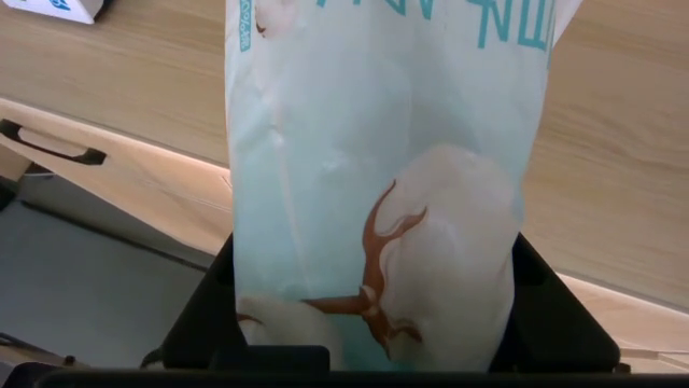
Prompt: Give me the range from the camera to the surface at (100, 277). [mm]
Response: It's roughly 1146mm from the lens.

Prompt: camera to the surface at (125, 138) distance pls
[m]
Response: Close to 0.295m.

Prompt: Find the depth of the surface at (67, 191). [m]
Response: I'd estimate 1.224m.

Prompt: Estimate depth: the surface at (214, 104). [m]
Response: Roughly 0.307m from the viewpoint.

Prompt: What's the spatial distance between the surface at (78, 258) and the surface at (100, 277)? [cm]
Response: 11.1cm

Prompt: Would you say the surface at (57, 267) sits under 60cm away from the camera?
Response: no

